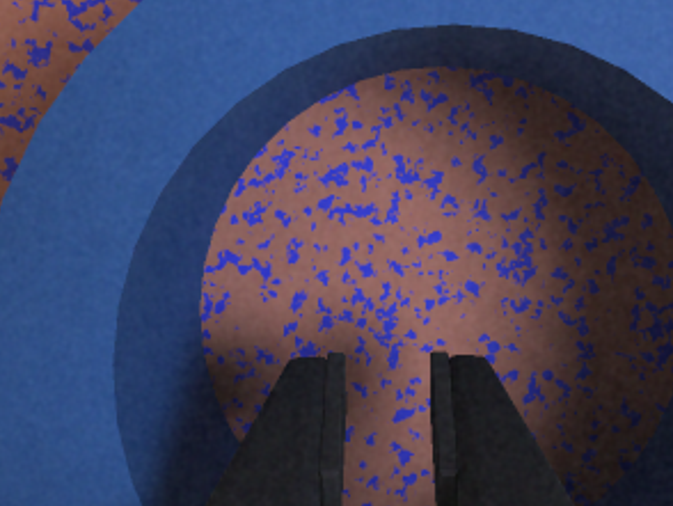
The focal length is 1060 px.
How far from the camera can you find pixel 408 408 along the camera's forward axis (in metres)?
0.168

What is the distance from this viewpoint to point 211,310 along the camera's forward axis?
0.169 meters

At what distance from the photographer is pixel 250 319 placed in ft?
0.553

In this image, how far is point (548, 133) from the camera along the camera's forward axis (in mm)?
163

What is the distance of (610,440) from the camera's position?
0.545 feet
